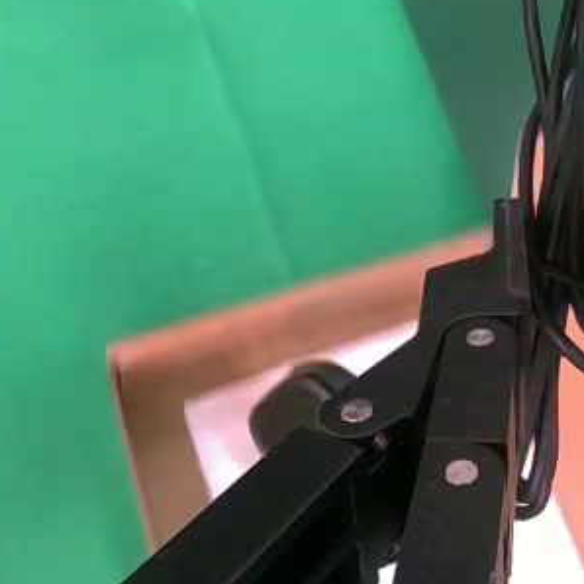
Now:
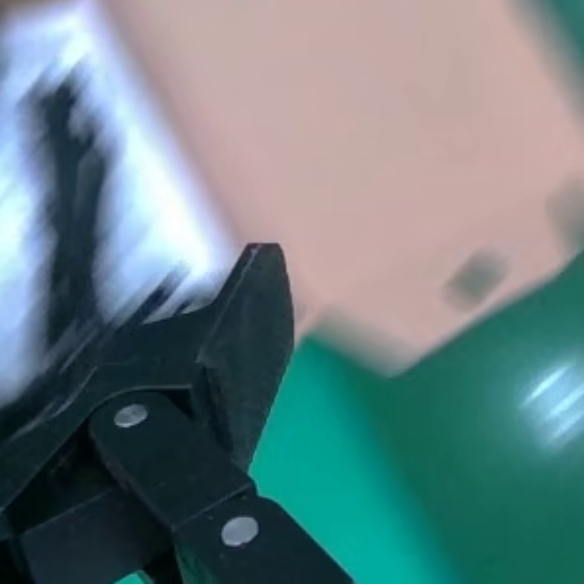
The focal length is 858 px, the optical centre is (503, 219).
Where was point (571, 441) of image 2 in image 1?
out of view
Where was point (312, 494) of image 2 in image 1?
out of view
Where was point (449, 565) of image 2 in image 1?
out of view
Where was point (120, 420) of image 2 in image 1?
on the gripper
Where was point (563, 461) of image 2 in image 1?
out of view
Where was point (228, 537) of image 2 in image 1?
on the gripper
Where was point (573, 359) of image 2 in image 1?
out of view
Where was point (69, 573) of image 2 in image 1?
on the gripper
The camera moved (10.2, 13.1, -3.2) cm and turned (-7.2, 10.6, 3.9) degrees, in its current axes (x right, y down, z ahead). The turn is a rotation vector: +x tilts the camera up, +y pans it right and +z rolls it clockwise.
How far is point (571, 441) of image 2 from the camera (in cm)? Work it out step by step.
Same point in image 1: out of view, so can't triangulate
Estimated depth ~ 50.1 cm
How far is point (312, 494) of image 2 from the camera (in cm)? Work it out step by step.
Same point in image 1: out of view, so can't triangulate
Estimated depth ~ 42.3 cm
